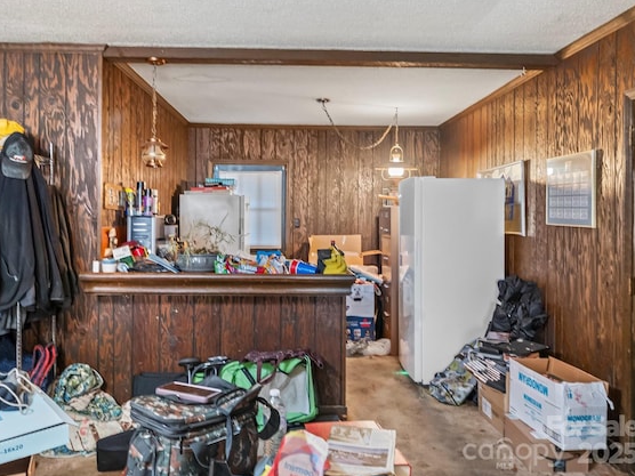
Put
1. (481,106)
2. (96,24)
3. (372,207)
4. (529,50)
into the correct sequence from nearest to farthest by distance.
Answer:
(96,24) → (529,50) → (481,106) → (372,207)

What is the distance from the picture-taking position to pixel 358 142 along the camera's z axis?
604 cm

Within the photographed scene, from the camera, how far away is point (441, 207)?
12.9 ft

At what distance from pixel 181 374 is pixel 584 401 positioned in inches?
96.0

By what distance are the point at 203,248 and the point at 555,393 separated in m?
2.33

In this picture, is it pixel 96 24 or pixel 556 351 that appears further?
pixel 556 351

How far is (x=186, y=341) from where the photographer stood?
317cm

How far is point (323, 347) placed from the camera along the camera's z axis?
3.18m

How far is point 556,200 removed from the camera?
3452 mm

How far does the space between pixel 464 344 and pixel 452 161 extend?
100 inches

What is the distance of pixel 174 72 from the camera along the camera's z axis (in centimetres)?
374

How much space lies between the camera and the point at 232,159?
19.5 ft

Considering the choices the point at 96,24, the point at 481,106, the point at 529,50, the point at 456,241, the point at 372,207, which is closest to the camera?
the point at 96,24

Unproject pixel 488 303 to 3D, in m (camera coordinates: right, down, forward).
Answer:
(1.42, 0.54, 3.98)

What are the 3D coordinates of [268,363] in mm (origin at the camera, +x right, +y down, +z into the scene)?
(-301, 777, 2897)

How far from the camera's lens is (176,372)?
316cm

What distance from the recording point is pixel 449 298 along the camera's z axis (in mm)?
3925

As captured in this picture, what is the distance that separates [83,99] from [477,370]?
11.1 feet

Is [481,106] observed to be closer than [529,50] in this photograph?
No

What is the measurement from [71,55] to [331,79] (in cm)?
197

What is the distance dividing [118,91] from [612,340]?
3.74 m

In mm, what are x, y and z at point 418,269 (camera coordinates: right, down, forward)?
(828, 263, 3902)

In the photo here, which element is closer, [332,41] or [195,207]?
[332,41]
